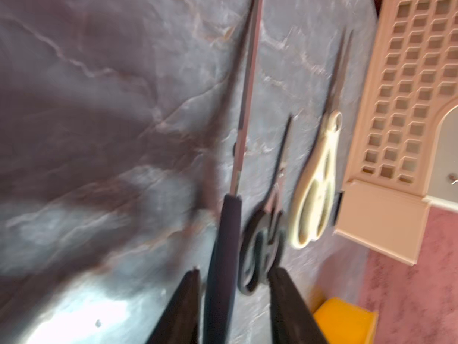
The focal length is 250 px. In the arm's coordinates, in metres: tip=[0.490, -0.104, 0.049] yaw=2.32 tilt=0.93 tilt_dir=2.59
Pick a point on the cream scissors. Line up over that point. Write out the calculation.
Cream scissors: pixel (314, 195)
Spot straight below the gripper: (177, 244)
Gap right in the image: about 0.146 m
Gap up in the image: about -0.032 m (measured parallel to the ground, though from here the point appears above the landing spot)
Image right, in the arm's axes = (cos(yaw), sin(yaw)) = (cos(2.32), sin(2.32)) = (-0.681, 0.732)
Image up, in the arm's axes = (-sin(yaw), cos(yaw)) = (-0.732, -0.681)
Move = gap right * image right + gap up * image up = 0.146 * (-0.681, 0.732) + (-0.032) * (-0.732, -0.681) = (-0.076, 0.129) m
New position = tip + move = (0.490, -0.104) + (-0.076, 0.129) = (0.414, 0.025) m
Distance to move = sqrt((-0.076)^2 + 0.129^2) = 0.150 m
Lined up before moving (within 0.02 m)? 0.150 >= 0.02, so no
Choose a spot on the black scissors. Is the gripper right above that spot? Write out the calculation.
Black scissors: pixel (264, 232)
Spot straight below the gripper: (177, 244)
Gap right in the image: about 0.070 m
Gap up in the image: about -0.029 m (measured parallel to the ground, though from here the point appears above the landing spot)
Image right, in the arm's axes = (cos(yaw), sin(yaw)) = (cos(2.32), sin(2.32)) = (-0.681, 0.732)
Image up, in the arm's axes = (-sin(yaw), cos(yaw)) = (-0.732, -0.681)
Move = gap right * image right + gap up * image up = 0.070 * (-0.681, 0.732) + (-0.029) * (-0.732, -0.681) = (-0.026, 0.071) m
New position = tip + move = (0.490, -0.104) + (-0.026, 0.071) = (0.464, -0.033) m
Distance to move = sqrt((-0.026)^2 + 0.071^2) = 0.076 m
Lined up (within 0.02 m)? 0.076 >= 0.02, so no
